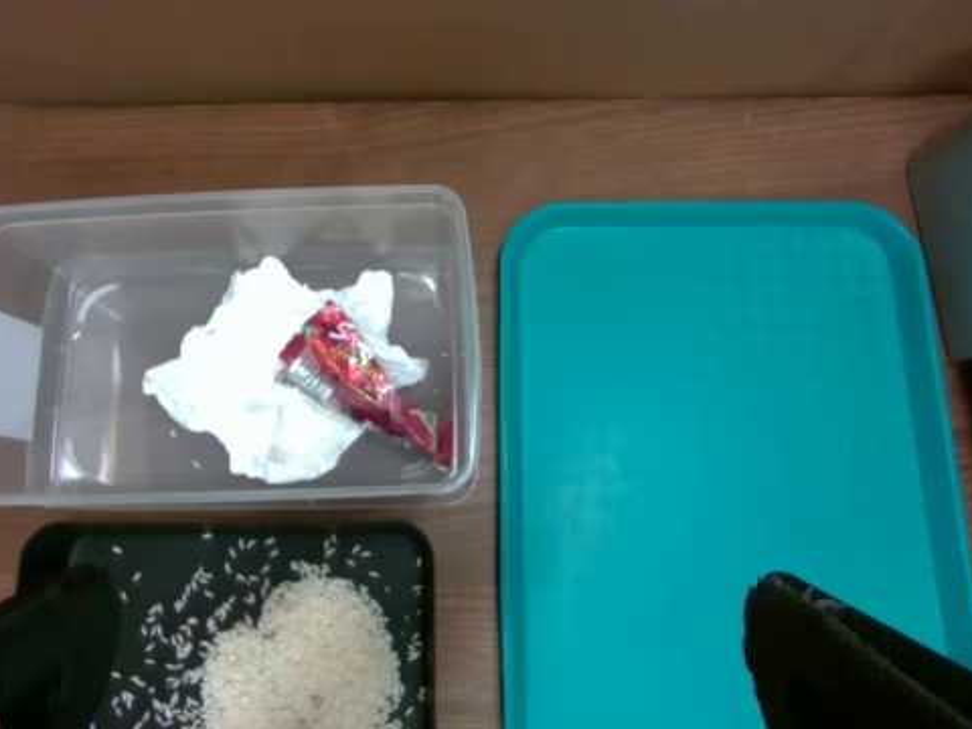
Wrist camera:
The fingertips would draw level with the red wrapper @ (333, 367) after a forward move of 31.4 centimetres.
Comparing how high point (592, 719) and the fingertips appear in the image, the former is lower.
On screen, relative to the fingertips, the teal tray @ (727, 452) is higher.
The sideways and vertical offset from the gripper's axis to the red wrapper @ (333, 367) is 6.7 centimetres to the left and 11.7 centimetres down.
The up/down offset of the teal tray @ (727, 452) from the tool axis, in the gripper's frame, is 18.4 centimetres down.
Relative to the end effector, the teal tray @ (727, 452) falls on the right.
